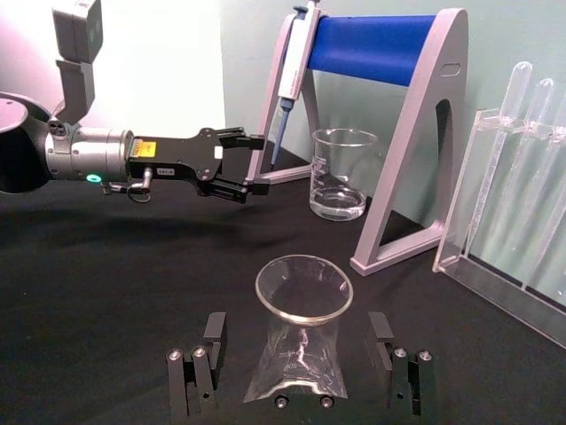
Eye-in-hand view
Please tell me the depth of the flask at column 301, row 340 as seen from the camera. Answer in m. Somewhere near 0.154 meters.
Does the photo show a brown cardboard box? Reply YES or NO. NO
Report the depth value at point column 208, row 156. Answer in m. That's 0.373 meters.
